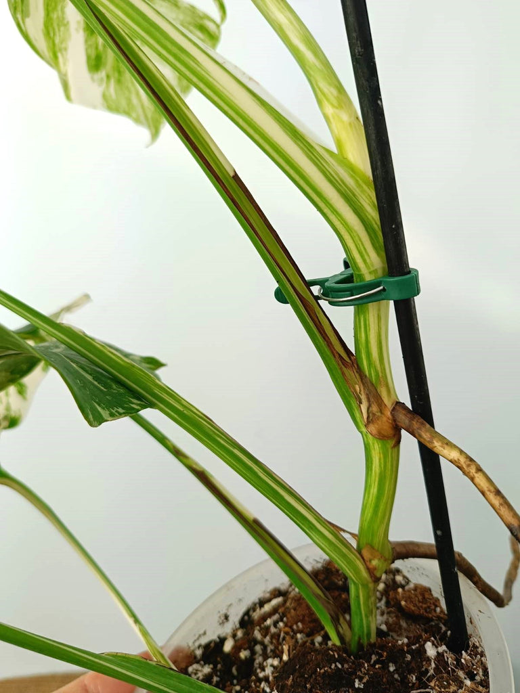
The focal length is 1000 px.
Could you estimate how far the green plant clip at (360, 289) is from the camera?
[a] 34.4 cm
[b] 58.5 cm
[c] 11.9 cm
[d] 20.2 cm
Answer:
a
Could you estimate how far the leaf with white patch at (93, 386) is from the camera?
[a] 17.5 cm
[b] 35.0 cm
[c] 70.1 cm
[d] 8.7 cm
Answer:
b
Could you estimate how far the plant stem at (263, 541) is from the camera?
[a] 83.3 cm
[b] 39.7 cm
Answer:
b
Could you estimate how far pixel (391, 289) is from the camera?
[a] 34.1 cm
[b] 20.7 cm
[c] 12.5 cm
Answer:
a
